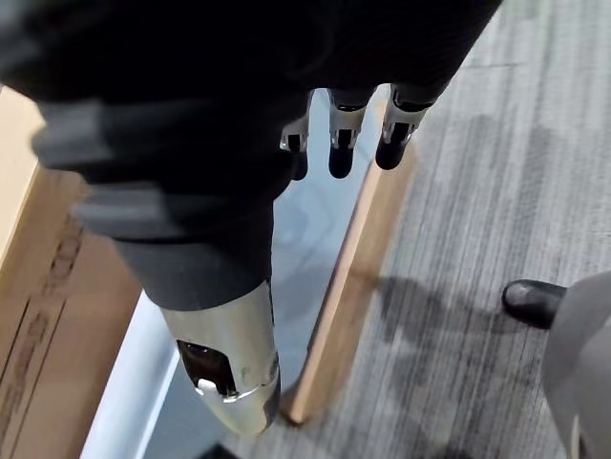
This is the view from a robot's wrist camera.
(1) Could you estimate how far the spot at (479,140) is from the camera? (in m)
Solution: about 0.567 m
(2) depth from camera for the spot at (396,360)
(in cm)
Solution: about 55.0 cm
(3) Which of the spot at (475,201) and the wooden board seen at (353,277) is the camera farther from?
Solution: the spot at (475,201)
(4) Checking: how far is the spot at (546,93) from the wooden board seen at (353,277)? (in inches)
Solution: about 20.0 in
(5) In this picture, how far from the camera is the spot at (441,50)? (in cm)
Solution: about 6.9 cm
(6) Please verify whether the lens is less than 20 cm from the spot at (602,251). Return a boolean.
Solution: false
